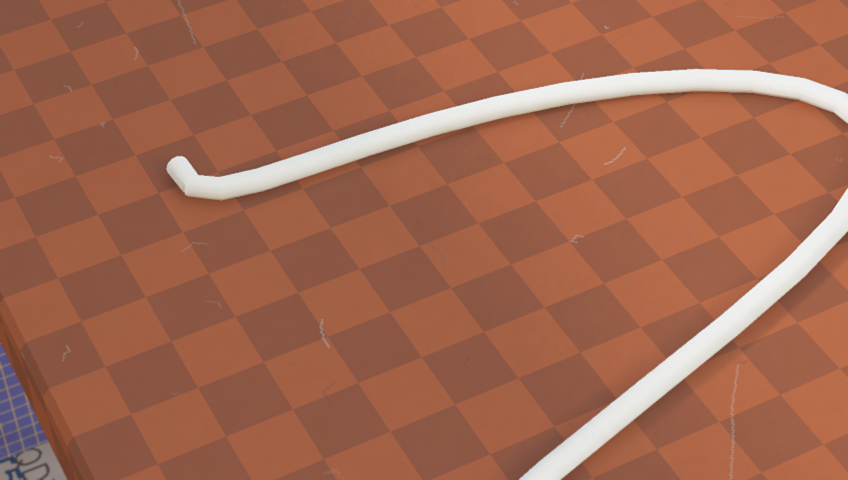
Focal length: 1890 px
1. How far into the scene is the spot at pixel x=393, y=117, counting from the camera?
About 51.5cm.
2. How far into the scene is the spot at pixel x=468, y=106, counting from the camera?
About 50.9cm.
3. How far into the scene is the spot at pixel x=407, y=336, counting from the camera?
About 45.7cm.
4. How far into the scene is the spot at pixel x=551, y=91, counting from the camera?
About 51.2cm.
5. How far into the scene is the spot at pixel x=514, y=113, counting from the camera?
About 51.2cm.
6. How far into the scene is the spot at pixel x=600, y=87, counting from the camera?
About 51.4cm.
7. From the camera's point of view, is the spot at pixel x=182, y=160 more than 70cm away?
No.
